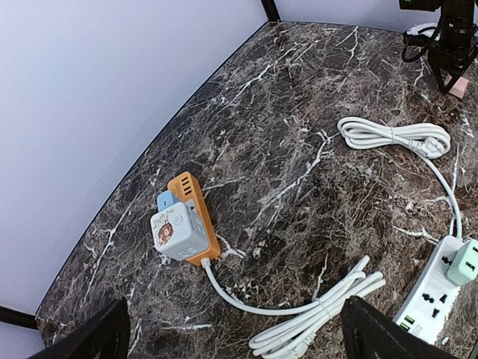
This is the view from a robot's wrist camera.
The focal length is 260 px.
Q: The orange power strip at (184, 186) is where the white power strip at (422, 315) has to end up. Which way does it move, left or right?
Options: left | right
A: left
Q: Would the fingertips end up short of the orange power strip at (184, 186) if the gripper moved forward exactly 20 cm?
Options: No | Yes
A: Yes
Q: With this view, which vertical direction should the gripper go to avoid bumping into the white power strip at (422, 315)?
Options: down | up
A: up
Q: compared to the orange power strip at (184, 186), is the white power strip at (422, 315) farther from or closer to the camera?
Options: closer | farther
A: closer
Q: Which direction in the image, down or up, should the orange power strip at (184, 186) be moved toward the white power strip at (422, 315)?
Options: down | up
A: down
